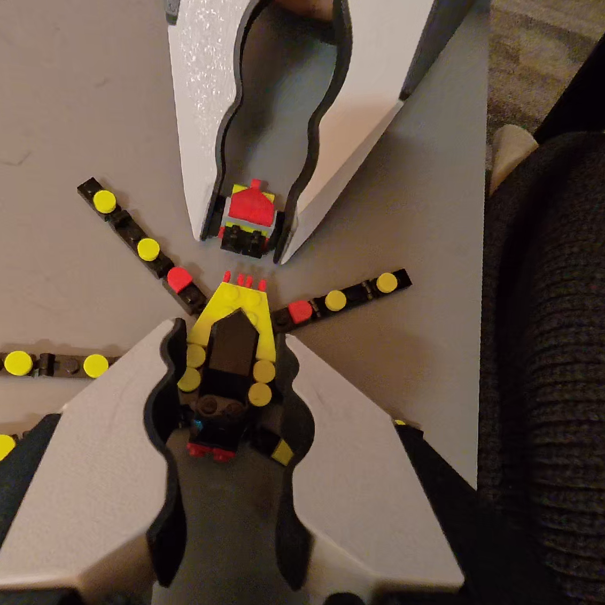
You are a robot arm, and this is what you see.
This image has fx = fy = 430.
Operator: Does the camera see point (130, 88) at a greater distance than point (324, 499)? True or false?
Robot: true
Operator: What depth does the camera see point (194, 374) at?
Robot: Its depth is about 5.3 inches.
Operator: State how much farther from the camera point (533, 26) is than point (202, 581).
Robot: by 58.3 inches
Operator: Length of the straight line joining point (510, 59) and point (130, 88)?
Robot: 63.0 inches
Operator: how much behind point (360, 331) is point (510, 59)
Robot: by 52.9 inches
